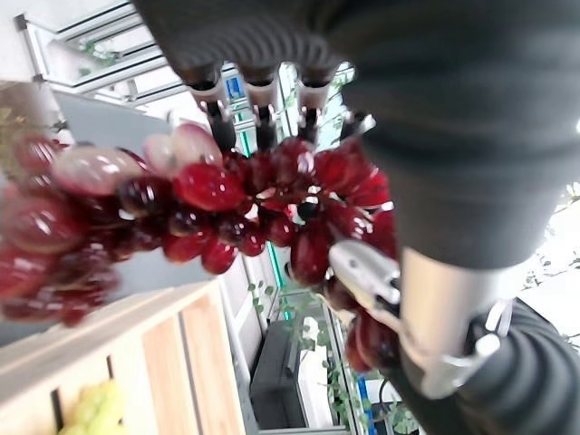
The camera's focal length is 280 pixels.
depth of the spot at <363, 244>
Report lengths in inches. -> 5.6
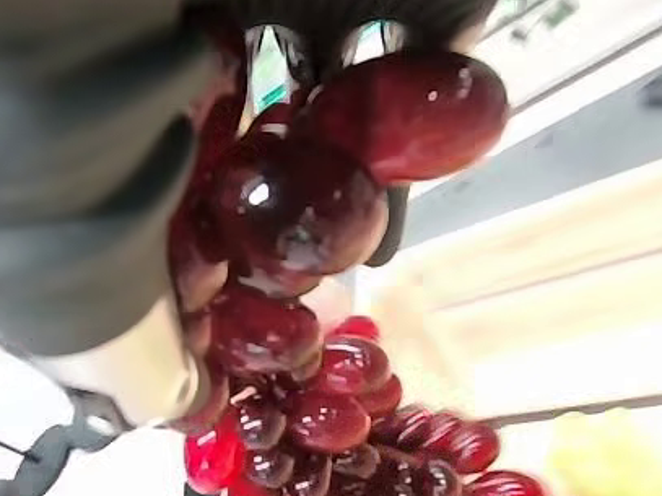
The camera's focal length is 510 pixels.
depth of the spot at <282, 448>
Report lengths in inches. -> 6.3
